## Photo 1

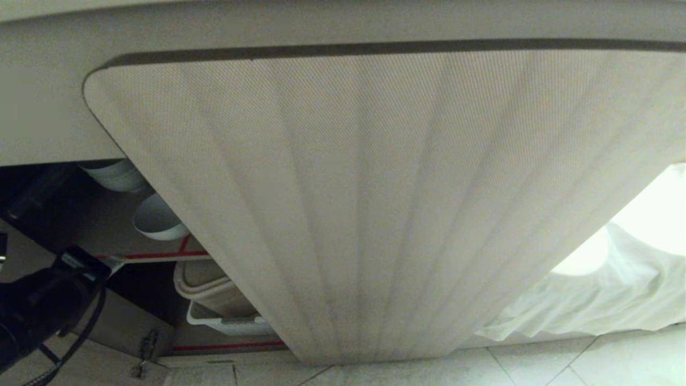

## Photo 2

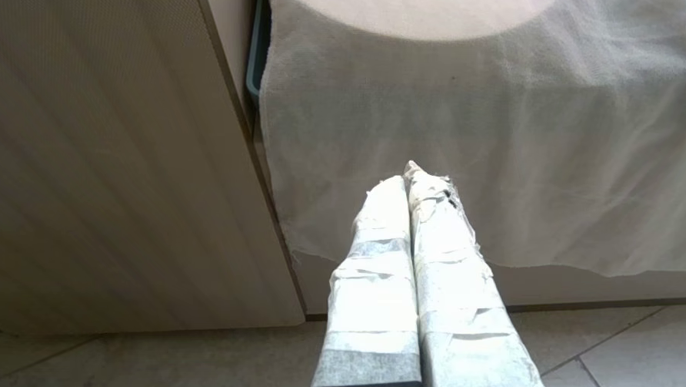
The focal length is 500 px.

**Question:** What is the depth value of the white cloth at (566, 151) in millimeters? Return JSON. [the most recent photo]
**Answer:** {"result_mm": 383}

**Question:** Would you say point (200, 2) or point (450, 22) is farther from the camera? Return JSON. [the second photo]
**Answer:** {"result": "point (450, 22)"}

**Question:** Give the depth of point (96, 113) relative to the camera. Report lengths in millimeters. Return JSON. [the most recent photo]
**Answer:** {"result_mm": 338}

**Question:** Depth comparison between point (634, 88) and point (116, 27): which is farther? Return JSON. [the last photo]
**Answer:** {"result": "point (634, 88)"}

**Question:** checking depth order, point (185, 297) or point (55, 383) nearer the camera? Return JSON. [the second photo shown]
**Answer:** {"result": "point (185, 297)"}

